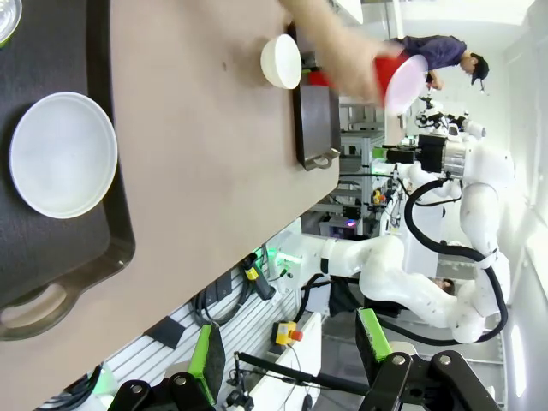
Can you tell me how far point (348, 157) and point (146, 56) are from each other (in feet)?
8.724

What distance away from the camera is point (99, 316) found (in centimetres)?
32.4

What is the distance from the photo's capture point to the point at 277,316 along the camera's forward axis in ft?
3.625

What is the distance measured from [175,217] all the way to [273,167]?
11.26 inches

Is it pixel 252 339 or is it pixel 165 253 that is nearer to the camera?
pixel 165 253

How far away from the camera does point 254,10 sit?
522 mm

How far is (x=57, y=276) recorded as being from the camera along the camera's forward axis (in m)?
0.270

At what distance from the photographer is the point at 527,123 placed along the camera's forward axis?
2.921 m

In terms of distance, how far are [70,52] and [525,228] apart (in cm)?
458.0

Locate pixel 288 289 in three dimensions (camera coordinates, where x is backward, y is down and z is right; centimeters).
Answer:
(-113.0, 29.6, 5.7)

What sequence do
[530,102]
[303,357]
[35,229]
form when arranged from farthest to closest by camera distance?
[530,102] > [303,357] > [35,229]

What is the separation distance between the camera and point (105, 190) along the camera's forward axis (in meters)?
0.287

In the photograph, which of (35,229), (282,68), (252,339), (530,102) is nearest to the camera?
(35,229)

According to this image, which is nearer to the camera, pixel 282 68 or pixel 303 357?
pixel 282 68

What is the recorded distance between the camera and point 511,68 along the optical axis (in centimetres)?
306.0

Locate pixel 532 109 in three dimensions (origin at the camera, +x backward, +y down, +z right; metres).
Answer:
(-2.721, -1.249, 3.194)

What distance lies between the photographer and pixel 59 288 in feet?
0.872

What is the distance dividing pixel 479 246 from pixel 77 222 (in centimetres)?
72.8

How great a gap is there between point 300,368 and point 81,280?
1.121 meters

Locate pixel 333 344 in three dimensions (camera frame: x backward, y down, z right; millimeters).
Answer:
(-3688, 1726, 768)

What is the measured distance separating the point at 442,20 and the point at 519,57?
1235 mm

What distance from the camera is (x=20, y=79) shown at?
0.672 feet
